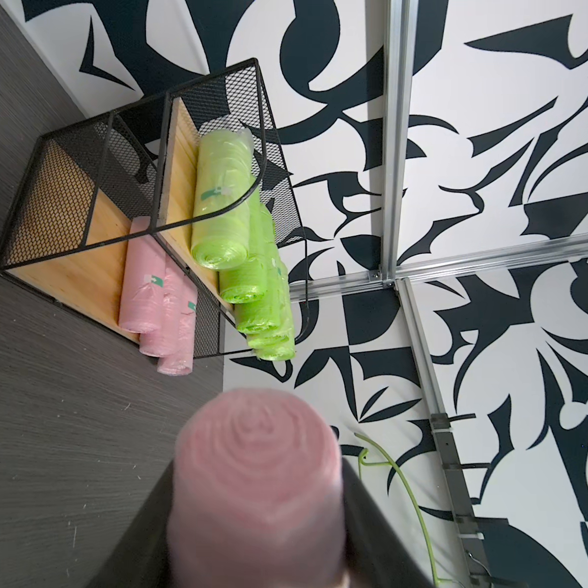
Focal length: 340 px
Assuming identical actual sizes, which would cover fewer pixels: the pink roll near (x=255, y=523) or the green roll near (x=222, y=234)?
the green roll
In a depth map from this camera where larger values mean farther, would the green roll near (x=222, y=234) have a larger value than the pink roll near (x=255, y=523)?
yes
